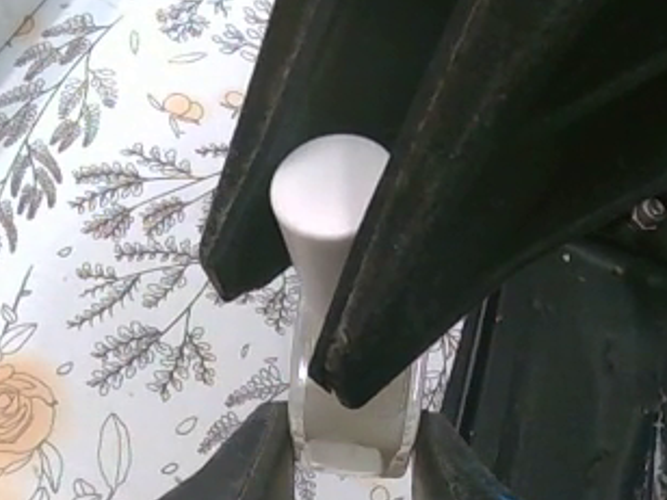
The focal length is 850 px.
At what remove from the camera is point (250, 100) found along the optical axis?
10.4cm

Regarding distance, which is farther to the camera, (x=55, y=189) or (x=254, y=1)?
(x=254, y=1)

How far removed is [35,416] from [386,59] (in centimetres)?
15.9

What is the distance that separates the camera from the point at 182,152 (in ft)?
0.92

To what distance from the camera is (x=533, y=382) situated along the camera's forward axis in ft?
0.88

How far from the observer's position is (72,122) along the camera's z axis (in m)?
0.28

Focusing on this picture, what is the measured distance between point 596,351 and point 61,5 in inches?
8.57

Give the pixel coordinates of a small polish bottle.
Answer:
(360, 420)

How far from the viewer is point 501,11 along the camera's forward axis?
0.277 ft

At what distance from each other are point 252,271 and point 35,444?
135 mm

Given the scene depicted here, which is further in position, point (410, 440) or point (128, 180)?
point (128, 180)

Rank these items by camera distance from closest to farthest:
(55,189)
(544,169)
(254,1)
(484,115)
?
(484,115) → (544,169) → (55,189) → (254,1)

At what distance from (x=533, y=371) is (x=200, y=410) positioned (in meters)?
0.11

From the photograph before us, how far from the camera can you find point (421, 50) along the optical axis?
11.1 centimetres

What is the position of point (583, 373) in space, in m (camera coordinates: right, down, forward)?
(0.083, 0.041, 0.276)

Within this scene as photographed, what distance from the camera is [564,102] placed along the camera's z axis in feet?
0.32

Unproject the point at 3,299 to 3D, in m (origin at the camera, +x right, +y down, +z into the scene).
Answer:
(-0.092, 0.014, 0.239)

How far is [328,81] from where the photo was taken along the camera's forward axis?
0.10 metres
